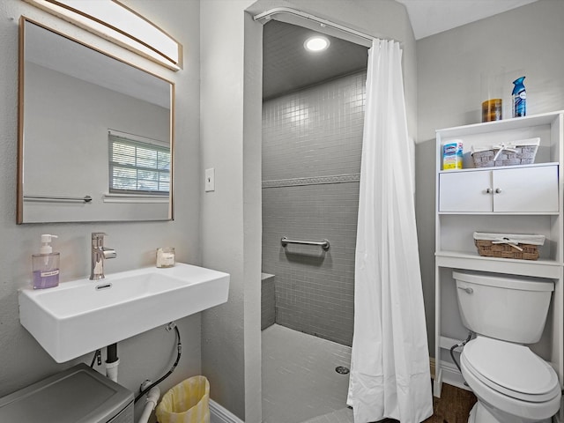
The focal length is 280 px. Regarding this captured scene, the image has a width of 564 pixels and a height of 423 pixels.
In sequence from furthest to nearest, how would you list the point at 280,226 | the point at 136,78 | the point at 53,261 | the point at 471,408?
the point at 280,226, the point at 471,408, the point at 136,78, the point at 53,261

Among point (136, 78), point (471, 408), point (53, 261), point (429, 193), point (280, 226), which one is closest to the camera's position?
point (53, 261)

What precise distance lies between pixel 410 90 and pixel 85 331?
7.03 ft

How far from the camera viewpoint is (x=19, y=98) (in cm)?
95

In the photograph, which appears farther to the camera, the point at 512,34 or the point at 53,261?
the point at 512,34

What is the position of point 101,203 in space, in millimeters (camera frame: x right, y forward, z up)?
(-758, 1169, 35)

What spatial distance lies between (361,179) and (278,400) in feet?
4.67

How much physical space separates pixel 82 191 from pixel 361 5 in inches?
64.2

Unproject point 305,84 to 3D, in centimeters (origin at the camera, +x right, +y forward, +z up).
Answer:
(21, 255, 117)

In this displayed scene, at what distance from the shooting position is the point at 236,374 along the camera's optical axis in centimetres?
136

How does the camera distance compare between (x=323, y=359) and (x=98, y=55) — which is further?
(x=323, y=359)

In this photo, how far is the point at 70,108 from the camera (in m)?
1.08

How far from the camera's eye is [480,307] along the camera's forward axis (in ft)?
5.47

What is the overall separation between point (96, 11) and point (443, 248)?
2358mm

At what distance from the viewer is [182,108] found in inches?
58.2

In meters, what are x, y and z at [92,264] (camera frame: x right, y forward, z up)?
(-0.74, 1.09, -0.21)

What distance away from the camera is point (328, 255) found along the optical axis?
8.07ft

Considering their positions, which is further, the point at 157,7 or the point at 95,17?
the point at 157,7

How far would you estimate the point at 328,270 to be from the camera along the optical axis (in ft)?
8.06

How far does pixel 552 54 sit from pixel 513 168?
31.8 inches

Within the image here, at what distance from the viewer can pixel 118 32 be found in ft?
3.88

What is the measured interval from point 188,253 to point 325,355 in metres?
1.46

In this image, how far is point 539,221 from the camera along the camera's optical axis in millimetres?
1702
